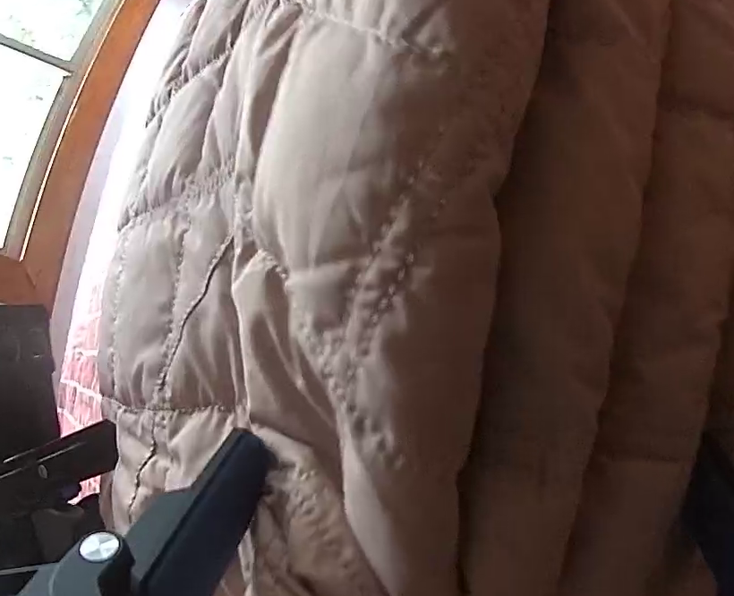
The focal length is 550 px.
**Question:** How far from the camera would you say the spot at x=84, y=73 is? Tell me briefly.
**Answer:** About 5.2 ft from the camera.

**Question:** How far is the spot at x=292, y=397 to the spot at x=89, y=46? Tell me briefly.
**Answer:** Best guess: 6.6 ft.

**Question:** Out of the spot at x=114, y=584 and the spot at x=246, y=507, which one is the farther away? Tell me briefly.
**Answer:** The spot at x=246, y=507 is the farther one.

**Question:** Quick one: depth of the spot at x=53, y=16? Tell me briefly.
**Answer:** 5.1 ft from the camera.

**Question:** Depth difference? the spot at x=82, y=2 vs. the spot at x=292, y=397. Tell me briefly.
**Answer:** 5.0 ft more distance.

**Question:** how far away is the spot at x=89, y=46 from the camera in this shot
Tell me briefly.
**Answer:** I'd estimate 5.3 ft.

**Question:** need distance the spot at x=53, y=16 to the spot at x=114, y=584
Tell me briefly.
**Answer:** The distance is about 7.0 ft.

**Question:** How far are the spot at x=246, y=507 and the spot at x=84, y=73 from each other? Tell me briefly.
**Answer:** I get 6.3 ft.

